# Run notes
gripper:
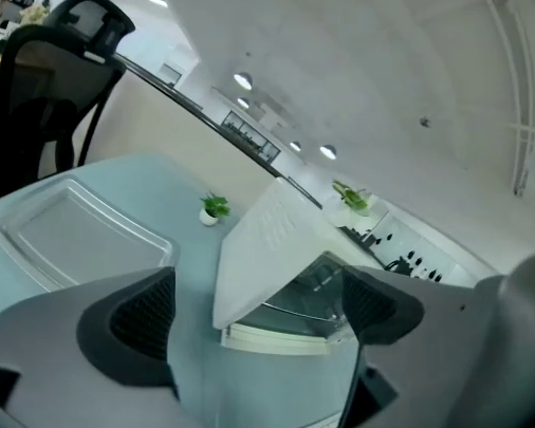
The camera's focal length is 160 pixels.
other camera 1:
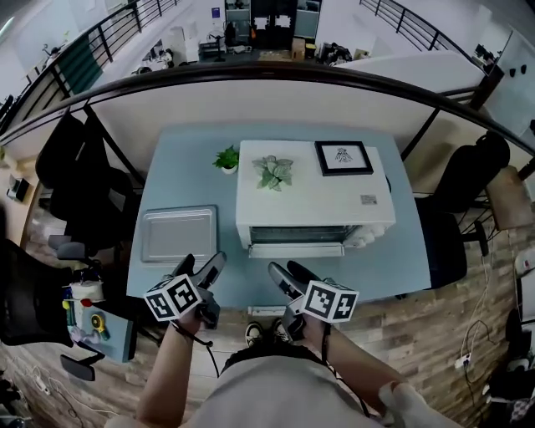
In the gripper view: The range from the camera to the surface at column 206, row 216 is 19in.
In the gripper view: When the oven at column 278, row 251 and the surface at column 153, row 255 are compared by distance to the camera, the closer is the oven at column 278, row 251.
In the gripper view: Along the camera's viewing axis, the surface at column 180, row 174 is 25in out.
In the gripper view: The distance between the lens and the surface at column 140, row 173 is 17in.
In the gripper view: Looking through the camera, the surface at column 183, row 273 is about 12in away.
